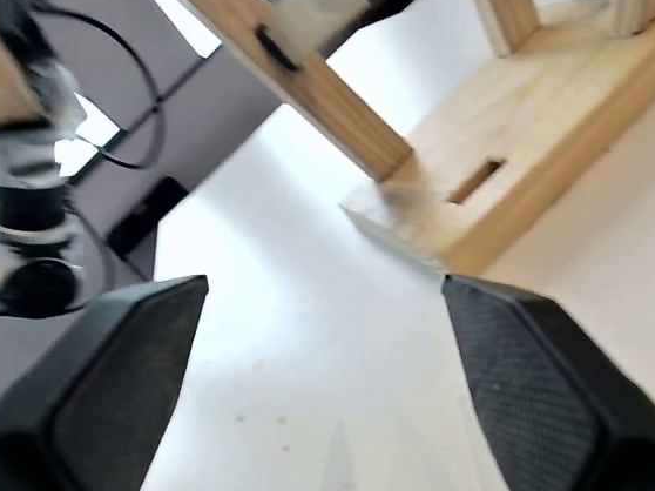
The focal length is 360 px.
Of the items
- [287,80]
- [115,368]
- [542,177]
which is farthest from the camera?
[287,80]

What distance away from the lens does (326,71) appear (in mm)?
245

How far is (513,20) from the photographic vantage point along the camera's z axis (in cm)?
27.4

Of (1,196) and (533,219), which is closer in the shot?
(533,219)

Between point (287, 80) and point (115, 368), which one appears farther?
point (287, 80)

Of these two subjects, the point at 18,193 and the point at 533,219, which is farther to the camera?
the point at 18,193

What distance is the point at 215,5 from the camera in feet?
0.711

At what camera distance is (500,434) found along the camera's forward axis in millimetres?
70

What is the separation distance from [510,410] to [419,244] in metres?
0.133

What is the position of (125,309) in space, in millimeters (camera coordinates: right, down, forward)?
(-38, 12, 65)

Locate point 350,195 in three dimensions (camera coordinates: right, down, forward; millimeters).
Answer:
(18, -40, 292)

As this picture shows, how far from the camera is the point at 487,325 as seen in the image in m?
0.076

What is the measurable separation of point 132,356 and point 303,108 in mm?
217

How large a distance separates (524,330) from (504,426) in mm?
22

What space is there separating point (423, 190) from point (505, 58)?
142 millimetres

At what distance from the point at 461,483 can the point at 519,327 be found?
3.59 inches

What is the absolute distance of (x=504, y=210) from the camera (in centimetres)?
18.3

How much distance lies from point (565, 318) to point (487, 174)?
6.46 inches

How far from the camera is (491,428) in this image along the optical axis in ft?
0.244

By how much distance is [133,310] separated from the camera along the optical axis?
65 millimetres

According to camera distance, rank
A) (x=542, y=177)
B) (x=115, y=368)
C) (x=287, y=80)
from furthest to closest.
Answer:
(x=287, y=80), (x=542, y=177), (x=115, y=368)

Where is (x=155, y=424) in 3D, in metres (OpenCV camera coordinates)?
(-0.034, 0.036, 0.067)

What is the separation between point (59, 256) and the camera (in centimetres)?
30.9
